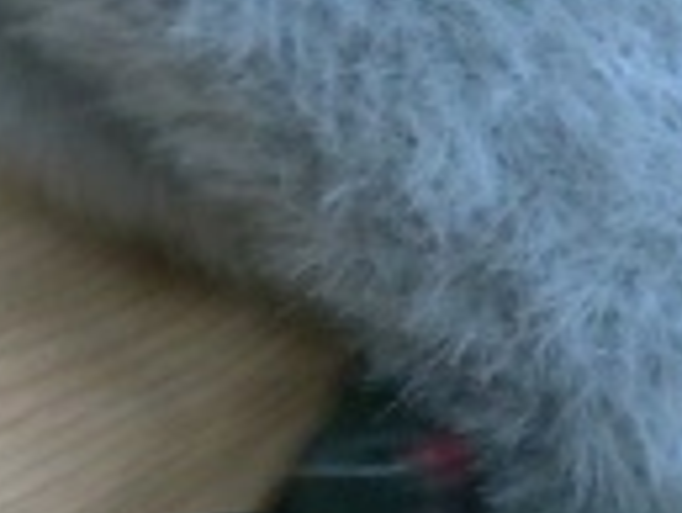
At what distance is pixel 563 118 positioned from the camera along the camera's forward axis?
0.08m

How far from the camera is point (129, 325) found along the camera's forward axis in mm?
114

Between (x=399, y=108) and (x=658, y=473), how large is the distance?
3.0cm

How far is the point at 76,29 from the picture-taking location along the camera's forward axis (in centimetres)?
8.8

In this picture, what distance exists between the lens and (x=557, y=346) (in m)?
0.08

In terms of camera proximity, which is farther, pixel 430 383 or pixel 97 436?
pixel 97 436

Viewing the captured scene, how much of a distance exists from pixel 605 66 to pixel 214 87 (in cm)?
2.7

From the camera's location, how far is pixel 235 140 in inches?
3.33

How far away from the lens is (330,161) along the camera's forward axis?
81mm

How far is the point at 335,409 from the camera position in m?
0.09

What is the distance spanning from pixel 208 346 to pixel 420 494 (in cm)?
4.3

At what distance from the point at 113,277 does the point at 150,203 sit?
0.02 m

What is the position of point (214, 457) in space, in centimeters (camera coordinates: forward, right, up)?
(10.9, -1.1, -1.8)

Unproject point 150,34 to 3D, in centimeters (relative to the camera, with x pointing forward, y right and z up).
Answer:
(8.5, -1.2, 1.5)

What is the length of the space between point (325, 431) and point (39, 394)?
0.04m

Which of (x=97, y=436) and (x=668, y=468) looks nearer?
(x=668, y=468)

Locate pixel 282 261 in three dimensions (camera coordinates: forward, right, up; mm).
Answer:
(87, -4, 0)

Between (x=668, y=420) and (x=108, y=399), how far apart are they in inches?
2.15

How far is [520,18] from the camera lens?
0.08m

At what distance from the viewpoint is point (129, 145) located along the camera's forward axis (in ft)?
0.31
